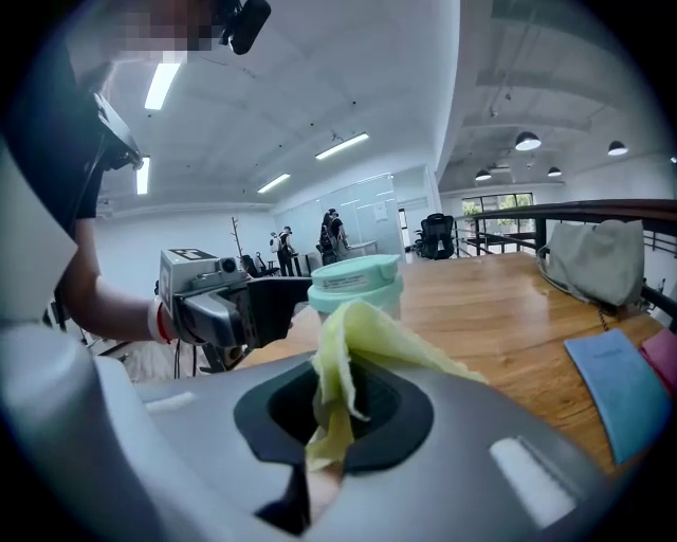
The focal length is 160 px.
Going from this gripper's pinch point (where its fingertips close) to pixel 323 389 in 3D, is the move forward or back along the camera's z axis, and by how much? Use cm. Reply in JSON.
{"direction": "back", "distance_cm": 2.3}

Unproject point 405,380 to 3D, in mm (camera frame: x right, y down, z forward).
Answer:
(33, 54, 65)

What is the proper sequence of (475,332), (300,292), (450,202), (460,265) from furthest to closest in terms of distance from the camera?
1. (450,202)
2. (460,265)
3. (475,332)
4. (300,292)

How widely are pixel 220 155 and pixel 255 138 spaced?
3.293 ft

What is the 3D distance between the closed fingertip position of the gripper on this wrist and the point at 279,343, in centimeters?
33.3

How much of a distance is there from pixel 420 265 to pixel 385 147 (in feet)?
13.486

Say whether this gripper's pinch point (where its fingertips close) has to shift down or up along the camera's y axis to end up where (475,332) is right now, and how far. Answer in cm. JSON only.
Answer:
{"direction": "down", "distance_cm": 6.8}

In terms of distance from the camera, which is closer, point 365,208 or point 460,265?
point 460,265

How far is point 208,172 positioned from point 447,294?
5.563 meters

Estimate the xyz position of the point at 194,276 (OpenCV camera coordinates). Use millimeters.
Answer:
(-161, 7, 143)

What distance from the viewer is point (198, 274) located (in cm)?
14.9

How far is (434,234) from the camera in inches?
90.40

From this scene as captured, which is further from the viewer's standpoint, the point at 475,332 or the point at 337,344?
the point at 475,332

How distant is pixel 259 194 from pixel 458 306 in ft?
19.785

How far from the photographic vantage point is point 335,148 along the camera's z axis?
2845 mm

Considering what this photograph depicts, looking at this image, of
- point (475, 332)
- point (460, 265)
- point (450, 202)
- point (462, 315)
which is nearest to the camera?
point (475, 332)

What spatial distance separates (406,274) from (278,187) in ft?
19.128

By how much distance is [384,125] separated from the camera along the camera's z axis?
9.948 ft

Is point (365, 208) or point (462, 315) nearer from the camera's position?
point (462, 315)

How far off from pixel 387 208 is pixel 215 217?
4.878m

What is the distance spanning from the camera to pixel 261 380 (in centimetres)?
6.5

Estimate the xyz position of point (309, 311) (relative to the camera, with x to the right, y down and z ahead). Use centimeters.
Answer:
(-10.1, 14.7, 55.5)

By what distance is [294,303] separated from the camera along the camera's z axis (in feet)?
0.606

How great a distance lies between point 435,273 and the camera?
0.611 m

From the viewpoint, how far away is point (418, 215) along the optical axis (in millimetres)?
5231

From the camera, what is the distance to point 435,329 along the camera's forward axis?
11.50 inches

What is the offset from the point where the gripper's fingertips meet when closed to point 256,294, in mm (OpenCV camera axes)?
(-90, -24, 70)
